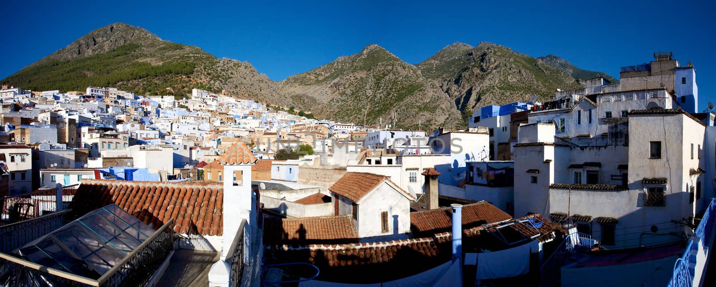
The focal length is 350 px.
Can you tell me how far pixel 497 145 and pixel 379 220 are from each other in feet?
71.7

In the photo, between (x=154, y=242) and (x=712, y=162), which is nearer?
(x=154, y=242)

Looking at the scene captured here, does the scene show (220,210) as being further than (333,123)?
No

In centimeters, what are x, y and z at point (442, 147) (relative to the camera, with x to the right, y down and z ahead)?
(666, 34, 2750)

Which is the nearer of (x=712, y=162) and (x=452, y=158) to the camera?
(x=712, y=162)

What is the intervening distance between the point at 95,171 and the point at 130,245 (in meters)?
20.3

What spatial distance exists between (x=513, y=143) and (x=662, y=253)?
19.2 meters

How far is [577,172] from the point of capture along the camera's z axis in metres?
16.5

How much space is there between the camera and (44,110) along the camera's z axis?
1855 inches

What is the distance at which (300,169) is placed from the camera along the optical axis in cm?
2558

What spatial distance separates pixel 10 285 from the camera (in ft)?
10.9

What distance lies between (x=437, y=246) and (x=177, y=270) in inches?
281

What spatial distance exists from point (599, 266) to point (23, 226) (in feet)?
34.8

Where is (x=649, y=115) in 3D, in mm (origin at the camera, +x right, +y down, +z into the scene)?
(11276, -1082, 13469)

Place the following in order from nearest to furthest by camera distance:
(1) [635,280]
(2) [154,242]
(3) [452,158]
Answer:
(2) [154,242]
(1) [635,280]
(3) [452,158]

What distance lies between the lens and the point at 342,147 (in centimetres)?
3069

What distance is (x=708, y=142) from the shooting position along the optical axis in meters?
15.6

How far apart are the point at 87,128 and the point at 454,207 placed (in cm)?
4734

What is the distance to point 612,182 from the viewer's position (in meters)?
15.6

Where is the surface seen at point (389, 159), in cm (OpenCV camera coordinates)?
(228, 116, 2552)

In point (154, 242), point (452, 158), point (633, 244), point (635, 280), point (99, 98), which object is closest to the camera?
point (154, 242)

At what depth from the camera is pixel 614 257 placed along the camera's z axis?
26.5 ft

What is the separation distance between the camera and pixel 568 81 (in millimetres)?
78812
